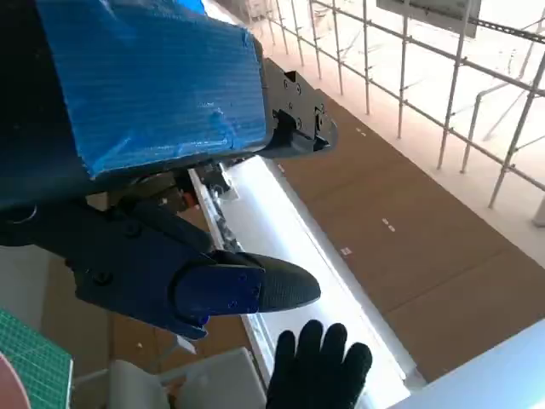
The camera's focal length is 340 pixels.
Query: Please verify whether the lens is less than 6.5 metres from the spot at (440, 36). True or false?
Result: True
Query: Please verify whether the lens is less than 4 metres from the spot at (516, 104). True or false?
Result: True
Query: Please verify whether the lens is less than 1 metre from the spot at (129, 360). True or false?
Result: False
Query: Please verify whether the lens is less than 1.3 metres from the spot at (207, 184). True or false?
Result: False
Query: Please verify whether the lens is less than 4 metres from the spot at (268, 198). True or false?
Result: True
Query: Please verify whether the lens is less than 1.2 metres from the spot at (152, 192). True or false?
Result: False
